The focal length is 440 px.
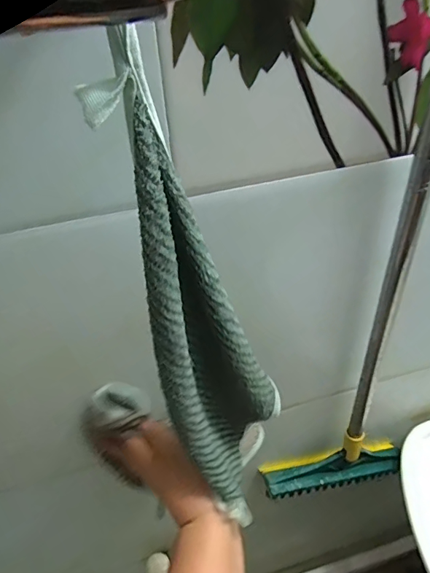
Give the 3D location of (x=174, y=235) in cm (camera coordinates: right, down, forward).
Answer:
(-2.3, -2.9, 25.1)

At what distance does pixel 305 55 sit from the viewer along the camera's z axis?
10.53 inches

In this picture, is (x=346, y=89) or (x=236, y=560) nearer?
(x=346, y=89)

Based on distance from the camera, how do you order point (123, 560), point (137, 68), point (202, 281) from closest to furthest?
point (137, 68) < point (202, 281) < point (123, 560)

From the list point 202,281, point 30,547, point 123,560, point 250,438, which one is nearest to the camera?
point 202,281

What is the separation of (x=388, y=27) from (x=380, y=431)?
53.0 centimetres

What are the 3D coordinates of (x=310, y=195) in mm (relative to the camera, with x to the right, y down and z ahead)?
(83, -79, 383)

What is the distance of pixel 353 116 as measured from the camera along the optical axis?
30.7 centimetres

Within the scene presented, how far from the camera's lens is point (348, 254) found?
409mm

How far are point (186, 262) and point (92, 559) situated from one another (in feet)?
2.170

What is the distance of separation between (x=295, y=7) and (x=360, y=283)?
0.252 metres

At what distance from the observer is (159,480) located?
38.0cm

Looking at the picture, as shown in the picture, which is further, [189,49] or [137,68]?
[189,49]

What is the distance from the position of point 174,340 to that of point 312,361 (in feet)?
0.825

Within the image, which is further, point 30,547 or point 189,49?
point 30,547

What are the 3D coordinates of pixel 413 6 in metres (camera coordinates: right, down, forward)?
(0.120, -0.170, 0.267)

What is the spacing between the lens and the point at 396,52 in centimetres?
28.1

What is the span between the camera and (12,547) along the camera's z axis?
2.099 feet

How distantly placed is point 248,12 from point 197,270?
0.148 metres

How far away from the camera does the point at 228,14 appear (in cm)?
24.1

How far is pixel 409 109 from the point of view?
0.310 meters

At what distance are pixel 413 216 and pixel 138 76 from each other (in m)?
0.240

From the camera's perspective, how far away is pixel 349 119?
310 mm
